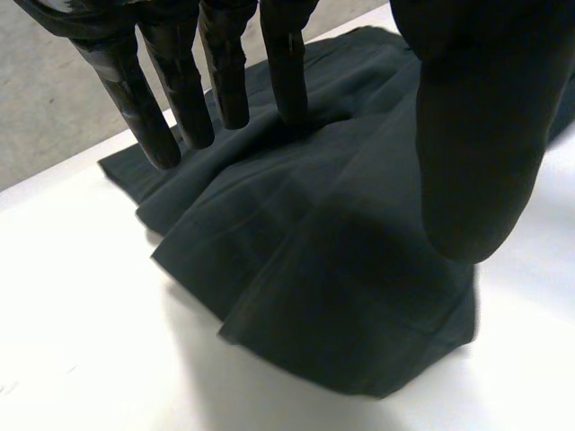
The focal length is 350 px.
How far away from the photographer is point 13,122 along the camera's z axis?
614 mm

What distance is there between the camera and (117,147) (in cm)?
64.7

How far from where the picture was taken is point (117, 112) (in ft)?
2.268

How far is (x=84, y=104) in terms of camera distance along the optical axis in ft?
2.164

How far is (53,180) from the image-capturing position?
607mm

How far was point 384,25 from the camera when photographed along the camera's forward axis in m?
0.797

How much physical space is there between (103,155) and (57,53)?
0.628ft

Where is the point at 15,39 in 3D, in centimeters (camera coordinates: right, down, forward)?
(-45.0, -29.7, 57.9)

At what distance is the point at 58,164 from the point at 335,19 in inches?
27.73

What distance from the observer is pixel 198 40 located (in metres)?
0.723

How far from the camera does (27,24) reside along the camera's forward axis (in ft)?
1.903

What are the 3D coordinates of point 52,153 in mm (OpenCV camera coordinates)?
(-445, -122, 659)

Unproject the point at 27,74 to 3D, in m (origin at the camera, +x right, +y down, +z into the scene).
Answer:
(-0.449, -0.249, 0.601)

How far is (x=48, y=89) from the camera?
2.047 feet
